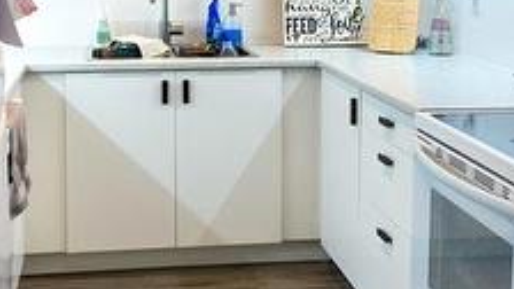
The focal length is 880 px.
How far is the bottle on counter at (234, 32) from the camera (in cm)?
400.8
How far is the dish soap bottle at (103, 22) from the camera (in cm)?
396.9
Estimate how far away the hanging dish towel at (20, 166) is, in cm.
204.5
